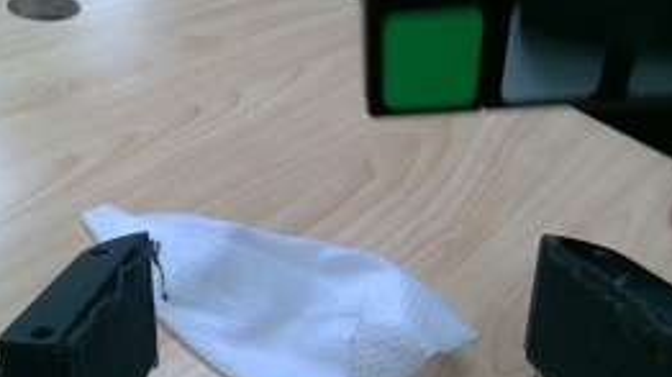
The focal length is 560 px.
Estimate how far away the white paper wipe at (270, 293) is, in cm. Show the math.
Actual span: about 6.3 cm
Edge pixels: (228, 374), (298, 240)
Apparent span = sqrt((298 - 228)^2 + (374 - 240)^2) = 151 px
Distance from the camera = focal length * actual span / apparent span = 560 * 6.3 / 151 = 23.4 cm
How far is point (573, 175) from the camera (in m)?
0.362
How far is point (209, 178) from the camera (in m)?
0.297
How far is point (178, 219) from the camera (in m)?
0.261
